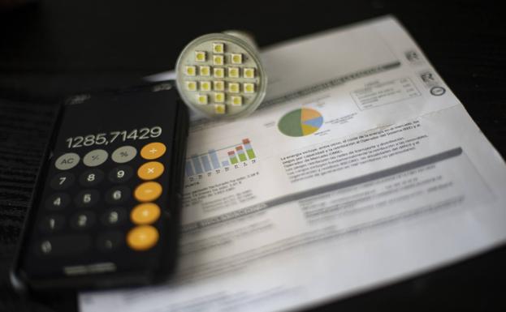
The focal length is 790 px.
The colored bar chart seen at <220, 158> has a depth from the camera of 468 millimetres.
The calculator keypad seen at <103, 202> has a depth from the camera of 431 millimetres.
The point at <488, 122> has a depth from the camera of 460 millimetres.
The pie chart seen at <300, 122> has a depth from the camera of 479 millimetres.
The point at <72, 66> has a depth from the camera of 533 millimetres.
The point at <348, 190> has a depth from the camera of 437 millimetres.
